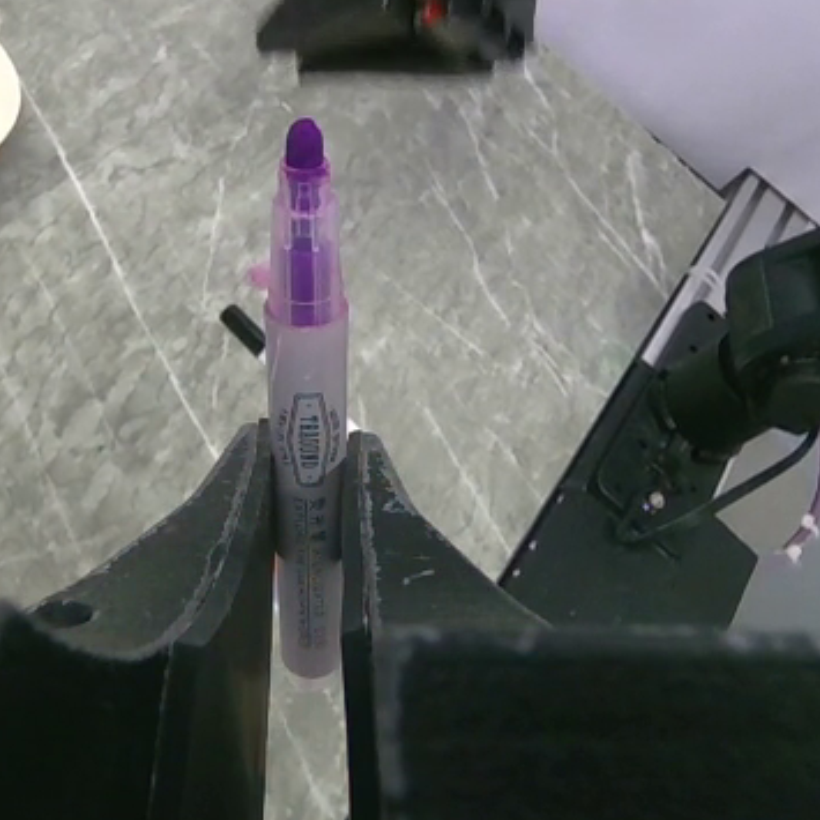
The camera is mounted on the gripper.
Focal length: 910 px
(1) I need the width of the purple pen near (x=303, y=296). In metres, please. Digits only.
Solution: 0.010
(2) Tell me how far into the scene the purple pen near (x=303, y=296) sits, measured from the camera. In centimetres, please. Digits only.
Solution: 11.3
